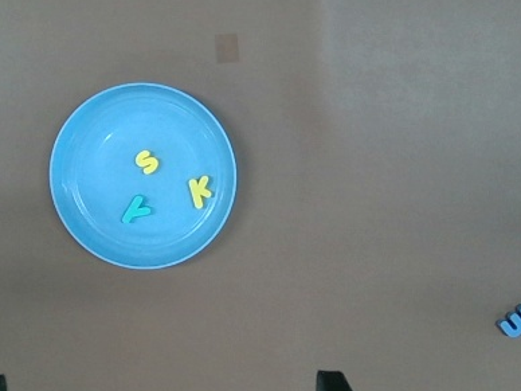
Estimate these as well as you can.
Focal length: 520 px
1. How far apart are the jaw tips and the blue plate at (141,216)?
0.413 m
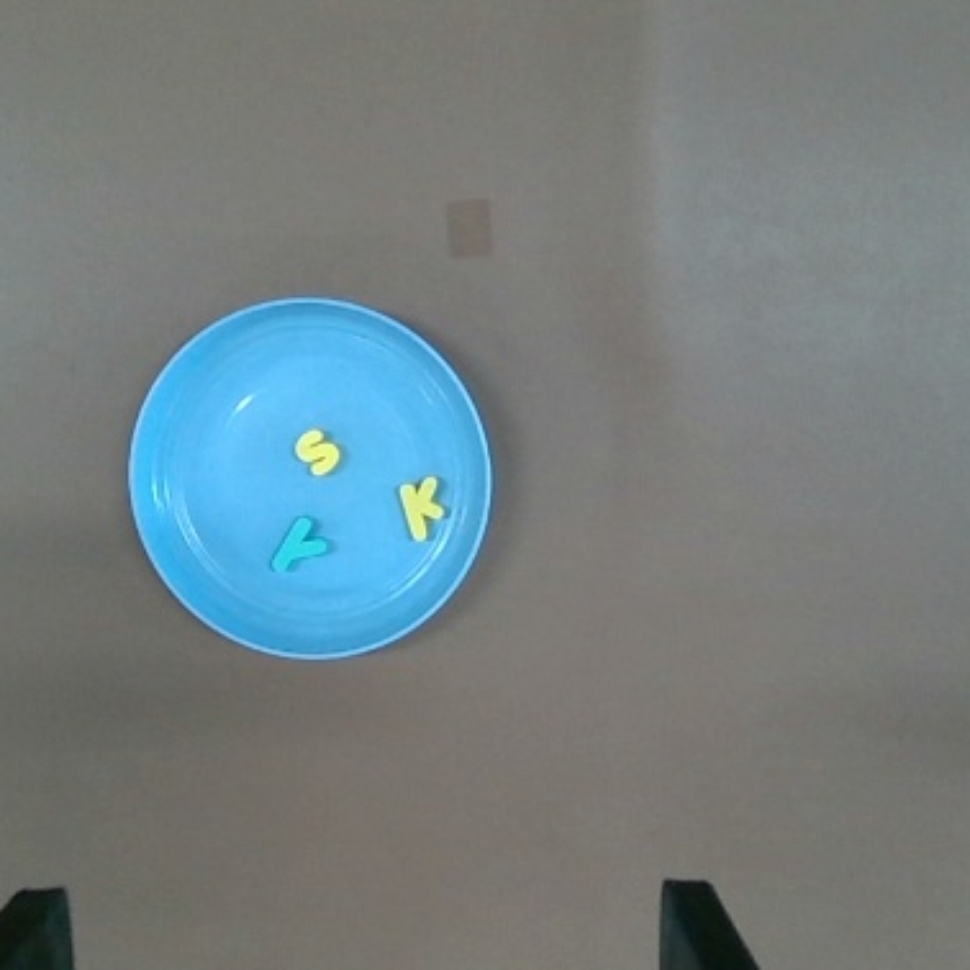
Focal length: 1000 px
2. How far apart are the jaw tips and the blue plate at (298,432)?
0.415 m
